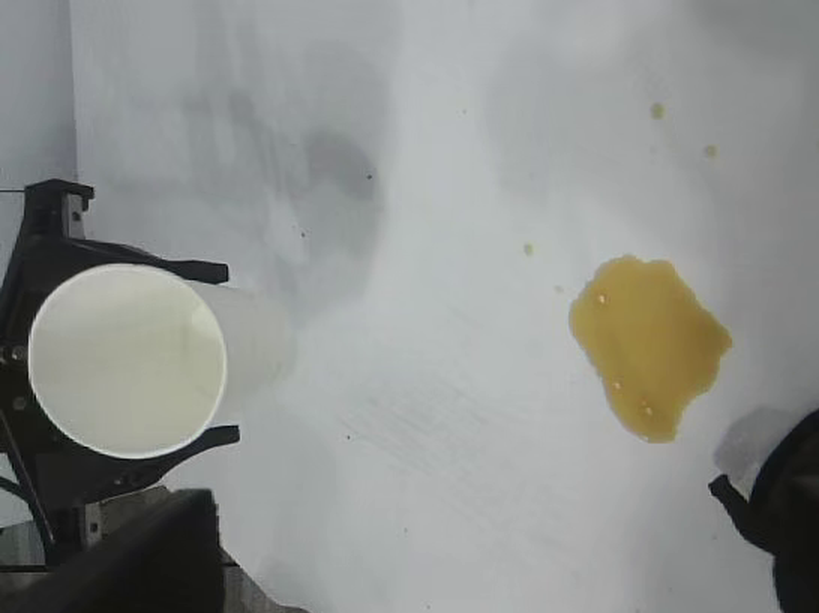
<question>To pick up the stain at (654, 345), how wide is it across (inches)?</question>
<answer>2.5 in</answer>
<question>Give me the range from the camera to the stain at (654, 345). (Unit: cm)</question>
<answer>30.1 cm</answer>
